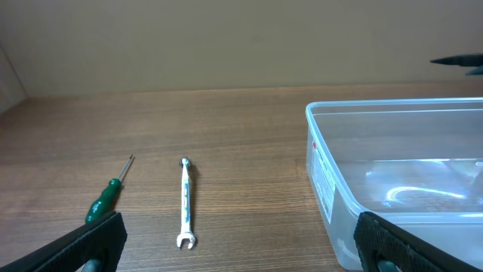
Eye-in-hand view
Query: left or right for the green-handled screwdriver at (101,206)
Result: Left.
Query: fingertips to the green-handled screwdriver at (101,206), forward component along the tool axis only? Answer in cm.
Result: 15.7 cm.
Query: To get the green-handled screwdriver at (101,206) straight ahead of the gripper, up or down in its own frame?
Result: Down.
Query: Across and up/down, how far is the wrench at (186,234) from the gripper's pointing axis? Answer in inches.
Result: Left by 2.4 in and down by 5.6 in.
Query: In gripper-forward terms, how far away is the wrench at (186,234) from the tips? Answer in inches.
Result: 4.9 in.
